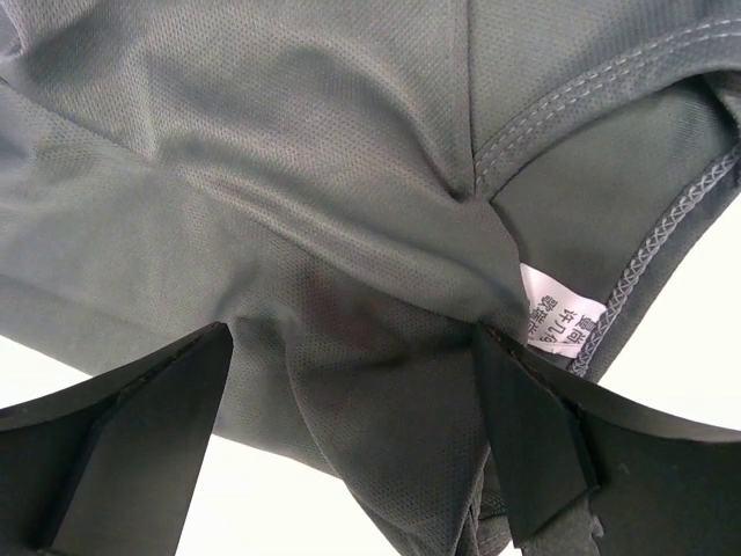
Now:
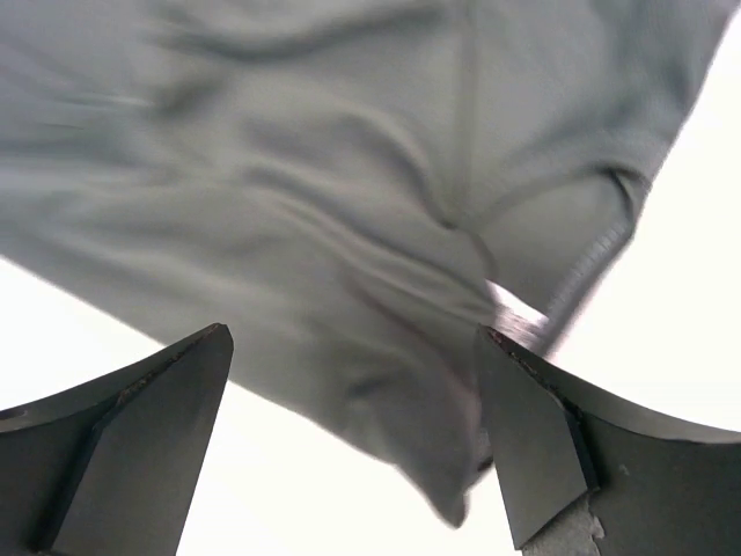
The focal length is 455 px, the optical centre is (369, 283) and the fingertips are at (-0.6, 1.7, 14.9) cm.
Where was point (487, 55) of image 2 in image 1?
out of view
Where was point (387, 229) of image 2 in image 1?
[373, 209]
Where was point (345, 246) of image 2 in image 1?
[316, 236]
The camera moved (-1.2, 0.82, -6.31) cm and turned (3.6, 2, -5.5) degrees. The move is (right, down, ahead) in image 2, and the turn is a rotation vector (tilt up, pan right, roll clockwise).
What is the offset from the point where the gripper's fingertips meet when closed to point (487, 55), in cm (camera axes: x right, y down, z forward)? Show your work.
In image 1: out of view, so can't triangulate
Depth by eye ≈ 18.5 cm
Right of the camera = (x − centre x) × depth / focal length = (487 − 369) × 18.5 / 455 = 4.8 cm
Down from the camera = (y − centre y) × depth / focal length = (55 − 283) × 18.5 / 455 = -9.3 cm
From the fingertips = (right, down, depth) − fingertips = (4.8, -9.3, 18.5) − (-0.6, 1.7, 14.9) = (5.4, -11.0, 3.6) cm
If I closed now, would that point be between the fingertips? no
